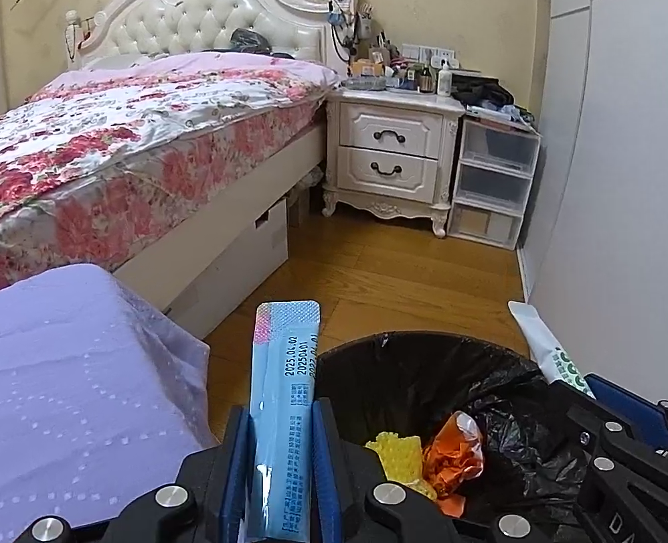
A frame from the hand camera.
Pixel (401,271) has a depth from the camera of 149.3 cm.
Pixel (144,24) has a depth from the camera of 186.7 cm.
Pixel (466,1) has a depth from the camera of 154.2 cm.
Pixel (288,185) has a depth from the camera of 142.9 cm.
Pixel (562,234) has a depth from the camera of 105.3 cm.
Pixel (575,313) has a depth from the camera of 84.1 cm.
